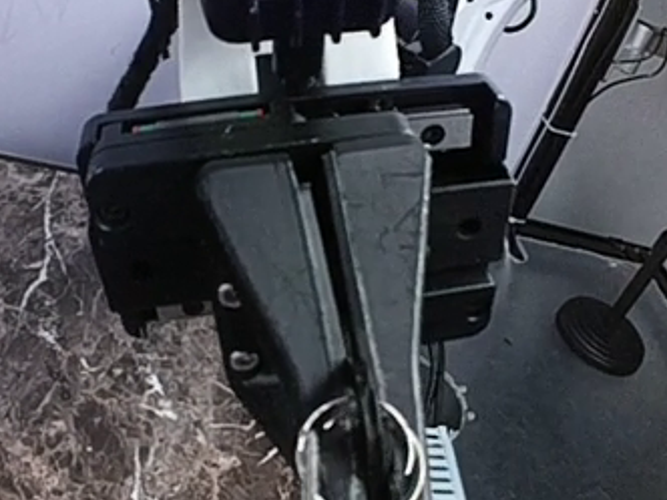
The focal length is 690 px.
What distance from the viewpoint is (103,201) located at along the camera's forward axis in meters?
0.139

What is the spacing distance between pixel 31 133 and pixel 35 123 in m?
0.014

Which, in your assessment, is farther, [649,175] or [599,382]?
[649,175]

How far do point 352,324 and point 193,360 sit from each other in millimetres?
430

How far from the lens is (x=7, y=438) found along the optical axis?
0.412 metres

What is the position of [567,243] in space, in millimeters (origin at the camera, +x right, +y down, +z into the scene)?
(313, -6, 888)

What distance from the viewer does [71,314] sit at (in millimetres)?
519

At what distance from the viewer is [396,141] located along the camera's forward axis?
0.454 feet

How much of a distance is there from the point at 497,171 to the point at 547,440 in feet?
1.579

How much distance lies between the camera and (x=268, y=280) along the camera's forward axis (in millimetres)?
122

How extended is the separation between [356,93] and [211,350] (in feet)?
1.368

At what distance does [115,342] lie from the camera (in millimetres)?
514

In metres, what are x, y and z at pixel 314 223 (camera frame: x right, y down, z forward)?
(-0.004, -0.005, 0.127)

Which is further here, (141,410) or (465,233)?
(141,410)

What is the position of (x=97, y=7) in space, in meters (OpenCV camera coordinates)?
(-0.236, -0.243, 0.634)

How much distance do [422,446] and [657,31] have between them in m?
0.760

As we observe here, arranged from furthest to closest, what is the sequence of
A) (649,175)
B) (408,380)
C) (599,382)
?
(649,175) > (599,382) > (408,380)

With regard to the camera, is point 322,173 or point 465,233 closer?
point 322,173

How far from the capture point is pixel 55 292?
1.744ft

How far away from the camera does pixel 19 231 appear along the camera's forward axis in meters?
0.569

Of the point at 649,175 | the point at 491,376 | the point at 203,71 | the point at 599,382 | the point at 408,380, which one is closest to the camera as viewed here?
the point at 408,380

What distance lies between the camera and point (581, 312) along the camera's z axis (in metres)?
0.741

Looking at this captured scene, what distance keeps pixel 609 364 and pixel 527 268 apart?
16.3 centimetres
